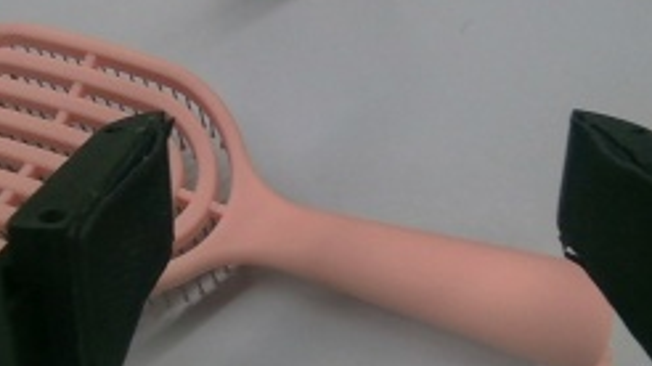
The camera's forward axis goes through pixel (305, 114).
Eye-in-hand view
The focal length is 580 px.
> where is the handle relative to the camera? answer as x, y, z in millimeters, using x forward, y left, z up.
(150, -54, -48)
